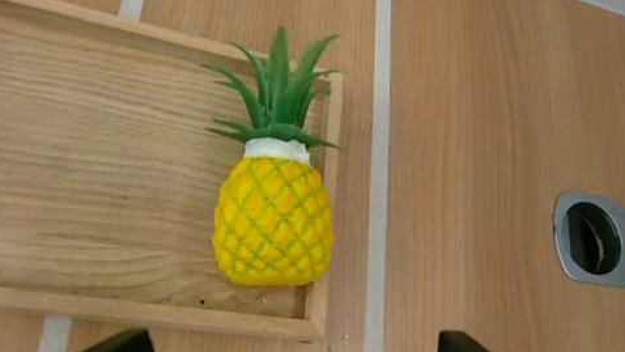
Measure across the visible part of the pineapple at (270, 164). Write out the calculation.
True size ≈ 11.3 cm
Edges: (270, 54), (270, 284)
Apparent size = 284 − 54 = 230 px
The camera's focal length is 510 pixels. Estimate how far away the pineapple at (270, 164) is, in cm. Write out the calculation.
Distance from the camera = focal length × true size / apparent size = 510 × 11.3 / 230 = 25.1 cm
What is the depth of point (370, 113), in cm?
34.0
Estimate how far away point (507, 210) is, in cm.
35.5
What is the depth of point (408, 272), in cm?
31.6
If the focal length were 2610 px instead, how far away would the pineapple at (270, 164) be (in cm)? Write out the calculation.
Distance from the camera = focal length × true size / apparent size = 2610 × 11.3 / 230 = 128.2 cm
